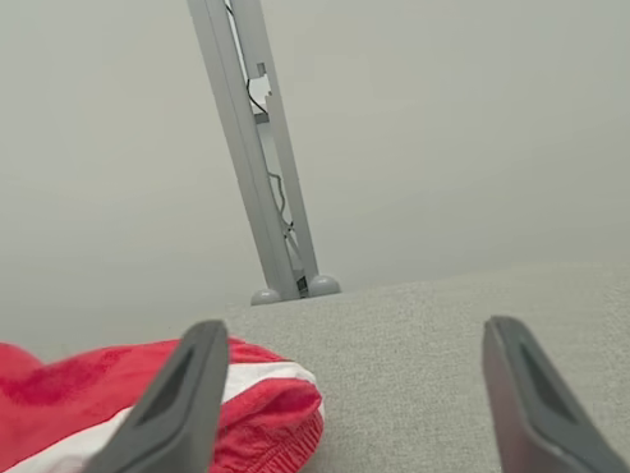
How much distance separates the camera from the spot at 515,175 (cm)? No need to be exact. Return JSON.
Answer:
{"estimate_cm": 71}
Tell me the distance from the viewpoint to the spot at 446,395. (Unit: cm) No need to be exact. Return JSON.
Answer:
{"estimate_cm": 33}
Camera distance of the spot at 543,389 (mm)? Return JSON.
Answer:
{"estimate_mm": 88}
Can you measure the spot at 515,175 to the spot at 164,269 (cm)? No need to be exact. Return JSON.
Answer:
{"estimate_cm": 43}
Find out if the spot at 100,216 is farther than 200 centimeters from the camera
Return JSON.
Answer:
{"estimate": false}
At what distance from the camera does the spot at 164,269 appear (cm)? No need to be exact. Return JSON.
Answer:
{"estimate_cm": 78}
